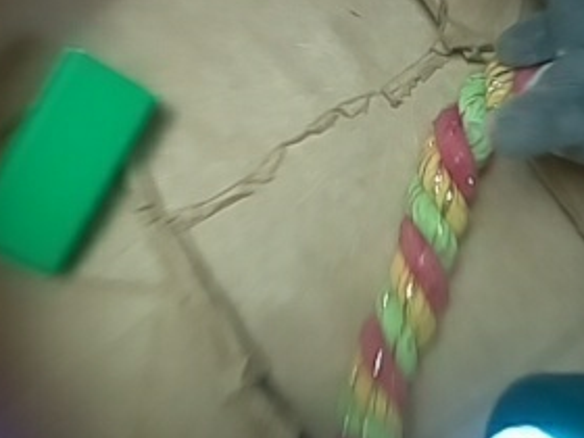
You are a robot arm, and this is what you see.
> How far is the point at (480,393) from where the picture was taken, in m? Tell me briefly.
The point at (480,393) sits 0.199 m from the camera.
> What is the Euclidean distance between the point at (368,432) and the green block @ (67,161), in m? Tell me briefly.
Measured point to point, the point at (368,432) and the green block @ (67,161) are 0.108 m apart.
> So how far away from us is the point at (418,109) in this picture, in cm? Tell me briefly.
The point at (418,109) has a depth from the camera of 20.5 cm.
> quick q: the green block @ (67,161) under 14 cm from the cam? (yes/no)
no
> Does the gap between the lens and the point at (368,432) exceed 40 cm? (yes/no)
no
